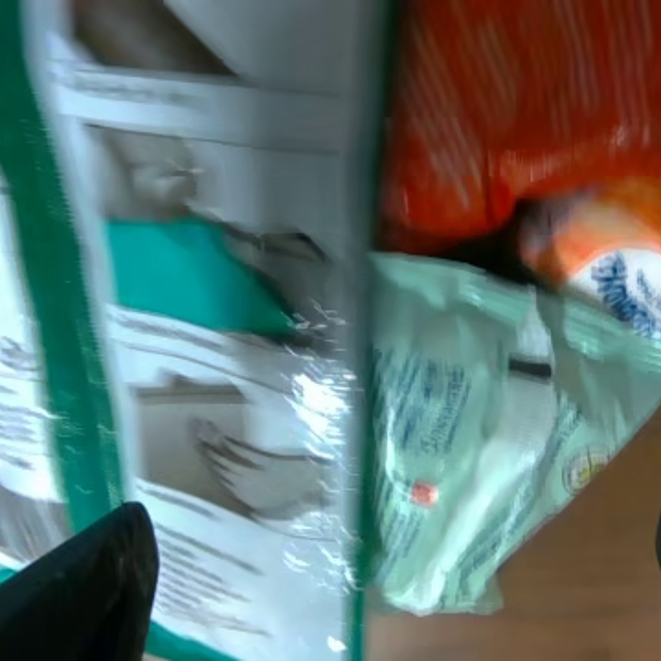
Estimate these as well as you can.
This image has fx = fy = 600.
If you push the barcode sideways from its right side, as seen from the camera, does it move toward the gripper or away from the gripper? away from the gripper
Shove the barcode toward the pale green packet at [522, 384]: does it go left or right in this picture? right
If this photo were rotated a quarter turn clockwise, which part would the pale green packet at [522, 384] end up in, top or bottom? bottom
